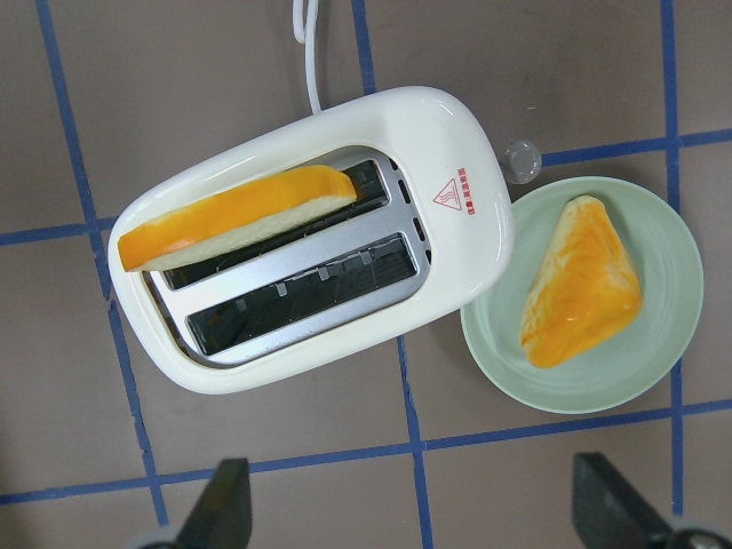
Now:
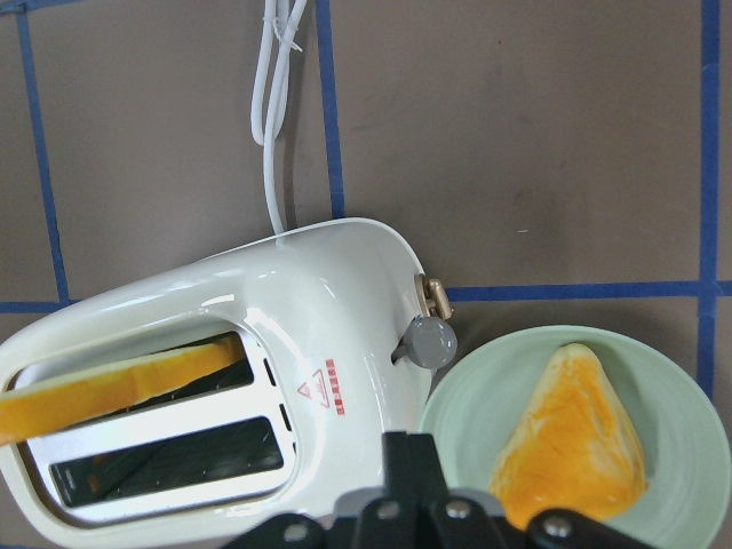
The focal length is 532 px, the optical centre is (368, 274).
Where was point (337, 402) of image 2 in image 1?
[469, 204]
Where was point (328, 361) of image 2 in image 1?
[460, 170]
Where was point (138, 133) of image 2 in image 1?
[166, 41]
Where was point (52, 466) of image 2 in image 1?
[188, 317]
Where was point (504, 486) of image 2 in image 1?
[540, 318]
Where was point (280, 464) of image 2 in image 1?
[413, 273]
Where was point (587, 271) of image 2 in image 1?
[583, 137]
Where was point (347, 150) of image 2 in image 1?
[376, 46]
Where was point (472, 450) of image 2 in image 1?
[501, 302]
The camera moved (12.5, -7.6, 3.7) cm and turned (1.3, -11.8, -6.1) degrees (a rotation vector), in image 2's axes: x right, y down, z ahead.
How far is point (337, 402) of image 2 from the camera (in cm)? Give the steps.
In image 1: (469, 204)
Lens distortion: small
With the camera's turn undone = (469, 204) rotated by (-1.3, 11.8, 6.1) degrees = (595, 230)
Shift in x = 595 − 337 = 258 px
Pixels from centre = 595 − 368 = 227 px
Depth = (focal length × move right − pixels from centre × move ahead) ÷ shift = (532 × 12.5 − 227 × 3.7) ÷ 258 = (6650 − 839.9) ÷ 258 = 5810.1 ÷ 258 = 22.5 cm
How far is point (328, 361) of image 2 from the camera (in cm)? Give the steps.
In image 1: (460, 170)
Lens distortion: small
With the camera's turn undone = (460, 170) rotated by (-1.3, 11.8, 6.1) degrees = (589, 193)
Shift in x = 589 − 328 = 261 px
Pixels from centre = 589 − 368 = 221 px
Depth = (focal length × move right − pixels from centre × move ahead) ÷ shift = (532 × 12.5 − 221 × 3.7) ÷ 261 = (6650 − 817.7) ÷ 261 = 5832.3 ÷ 261 = 22.3 cm
